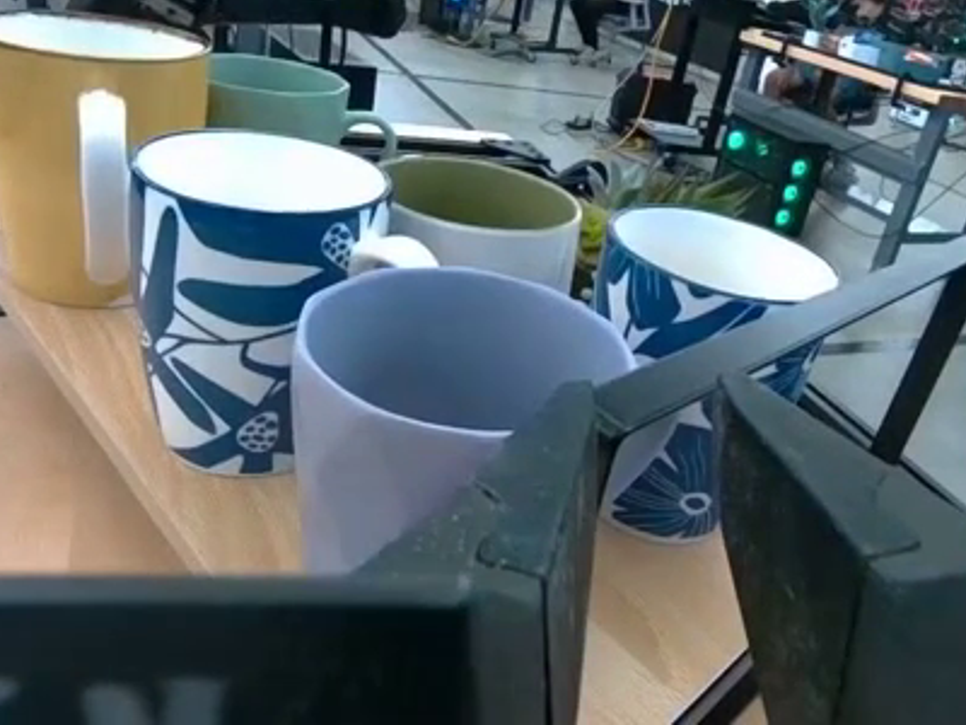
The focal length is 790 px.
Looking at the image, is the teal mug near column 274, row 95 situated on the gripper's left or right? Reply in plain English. To bring the tool in line with the teal mug near column 274, row 95, nudge it left.
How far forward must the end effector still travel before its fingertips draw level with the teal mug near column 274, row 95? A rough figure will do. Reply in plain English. The teal mug near column 274, row 95 lies ahead of the gripper tips, along the gripper axis, by 0.30 m.
